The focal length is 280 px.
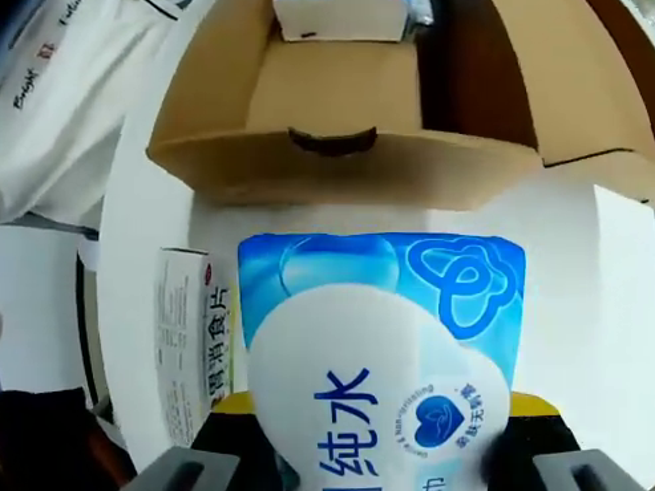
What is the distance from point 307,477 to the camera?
58 millimetres

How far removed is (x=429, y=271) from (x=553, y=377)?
0.613ft

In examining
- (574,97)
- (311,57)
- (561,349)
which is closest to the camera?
(574,97)

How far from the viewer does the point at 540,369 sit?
14.5 centimetres

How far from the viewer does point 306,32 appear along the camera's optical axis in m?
0.183

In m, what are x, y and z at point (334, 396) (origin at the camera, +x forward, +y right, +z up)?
(0.060, 0.001, -0.036)

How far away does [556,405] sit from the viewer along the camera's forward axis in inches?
5.45

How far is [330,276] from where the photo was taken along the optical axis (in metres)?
0.069

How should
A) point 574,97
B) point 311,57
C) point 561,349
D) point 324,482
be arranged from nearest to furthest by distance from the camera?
point 324,482, point 574,97, point 561,349, point 311,57

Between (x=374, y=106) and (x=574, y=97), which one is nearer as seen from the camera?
(x=574, y=97)

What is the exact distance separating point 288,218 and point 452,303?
0.428ft

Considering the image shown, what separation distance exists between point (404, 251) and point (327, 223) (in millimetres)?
110

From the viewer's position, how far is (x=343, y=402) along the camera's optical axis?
0.194 ft

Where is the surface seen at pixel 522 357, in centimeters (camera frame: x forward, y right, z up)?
(14.9, 13.4, -7.8)

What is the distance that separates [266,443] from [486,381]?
2.51 inches

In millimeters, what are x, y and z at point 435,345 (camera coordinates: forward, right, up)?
(59, 25, -24)

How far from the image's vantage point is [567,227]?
156mm

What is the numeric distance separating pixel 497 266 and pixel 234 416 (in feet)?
0.298

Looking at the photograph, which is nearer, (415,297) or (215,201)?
(415,297)

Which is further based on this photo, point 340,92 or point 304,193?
point 340,92

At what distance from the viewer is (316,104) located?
186 mm

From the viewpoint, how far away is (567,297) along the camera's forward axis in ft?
0.490

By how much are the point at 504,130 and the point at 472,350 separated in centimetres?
10.0
